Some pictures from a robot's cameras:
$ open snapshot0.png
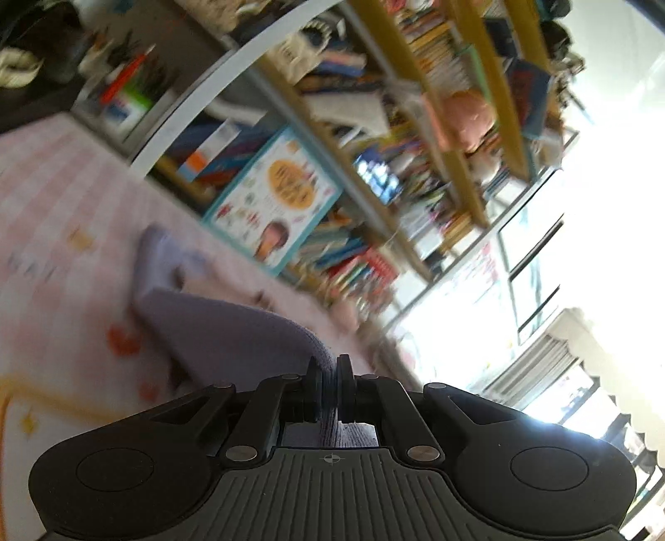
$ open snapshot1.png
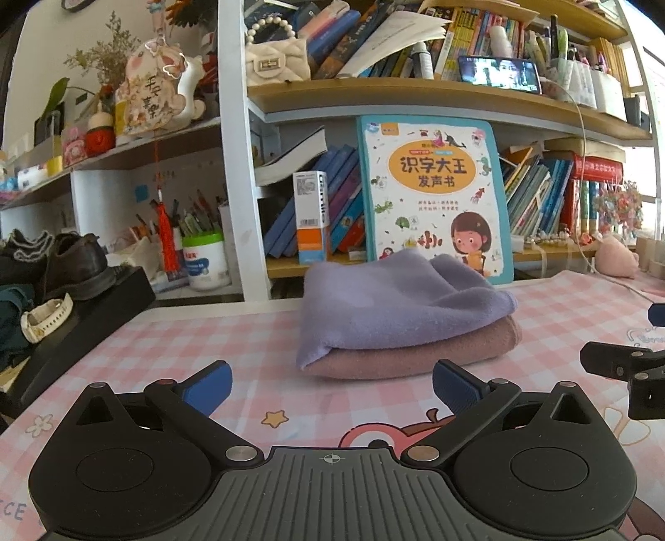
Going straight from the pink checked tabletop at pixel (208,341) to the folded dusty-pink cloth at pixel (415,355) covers 23.8 cm.
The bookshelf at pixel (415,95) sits 43.4 cm from the camera.
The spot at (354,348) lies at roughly 23.5 cm from the camera.
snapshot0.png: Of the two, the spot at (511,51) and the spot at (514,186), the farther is the spot at (514,186).
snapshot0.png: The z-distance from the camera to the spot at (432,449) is 6.1 cm.
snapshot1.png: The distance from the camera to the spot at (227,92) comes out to 37.3 cm.
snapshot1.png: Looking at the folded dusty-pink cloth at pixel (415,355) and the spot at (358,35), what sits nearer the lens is the folded dusty-pink cloth at pixel (415,355).
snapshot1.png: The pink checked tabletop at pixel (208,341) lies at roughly 34.4 cm from the camera.
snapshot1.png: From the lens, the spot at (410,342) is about 23.5 cm away.
